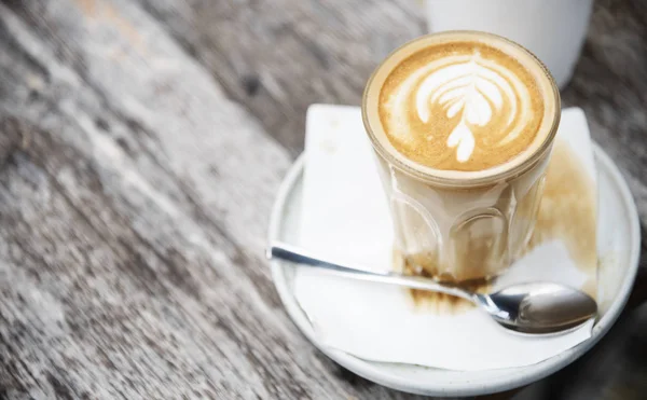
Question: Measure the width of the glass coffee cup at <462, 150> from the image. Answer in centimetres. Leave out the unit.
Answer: 7.5

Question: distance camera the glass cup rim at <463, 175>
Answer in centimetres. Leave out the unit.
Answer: 43.3

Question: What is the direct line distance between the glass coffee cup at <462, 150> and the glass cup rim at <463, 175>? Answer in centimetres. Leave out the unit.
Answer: 1.5

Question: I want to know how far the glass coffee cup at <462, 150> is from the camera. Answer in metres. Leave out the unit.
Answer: 0.444

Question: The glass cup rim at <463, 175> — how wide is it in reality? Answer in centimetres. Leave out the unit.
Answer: 7.6

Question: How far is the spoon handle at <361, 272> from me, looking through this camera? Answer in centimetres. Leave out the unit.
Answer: 48.7

